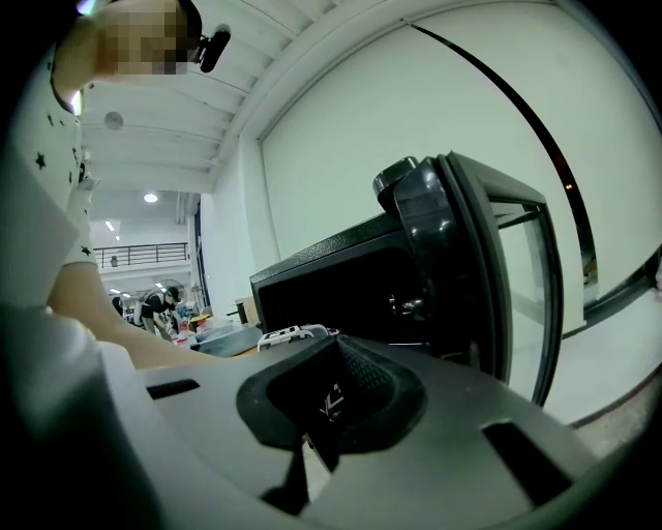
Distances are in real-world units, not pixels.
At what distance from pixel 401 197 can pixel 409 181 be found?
0.011 metres

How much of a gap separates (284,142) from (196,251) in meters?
5.715

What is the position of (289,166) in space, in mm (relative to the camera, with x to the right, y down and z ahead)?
(-356, -762, 1115)

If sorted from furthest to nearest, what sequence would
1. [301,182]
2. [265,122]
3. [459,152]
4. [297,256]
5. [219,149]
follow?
1. [219,149]
2. [265,122]
3. [301,182]
4. [459,152]
5. [297,256]

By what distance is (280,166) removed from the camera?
1.186 m

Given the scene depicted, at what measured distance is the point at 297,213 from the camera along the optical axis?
1090 millimetres

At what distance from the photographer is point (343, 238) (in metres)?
0.170

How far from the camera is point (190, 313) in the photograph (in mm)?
3866

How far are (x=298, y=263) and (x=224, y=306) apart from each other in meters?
2.179

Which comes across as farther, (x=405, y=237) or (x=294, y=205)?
(x=294, y=205)

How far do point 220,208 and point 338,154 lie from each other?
66.44 inches

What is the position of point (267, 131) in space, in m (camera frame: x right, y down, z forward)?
(-0.714, -1.397, 1.329)

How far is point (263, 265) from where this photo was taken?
1.174m

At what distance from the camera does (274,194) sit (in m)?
1.262

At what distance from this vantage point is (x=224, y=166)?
1.638m

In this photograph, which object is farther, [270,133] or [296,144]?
[270,133]

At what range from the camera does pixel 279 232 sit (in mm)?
1248

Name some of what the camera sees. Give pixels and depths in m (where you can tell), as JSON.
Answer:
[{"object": "fridge", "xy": [340, 278]}, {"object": "door", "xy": [467, 270], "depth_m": 0.061}]
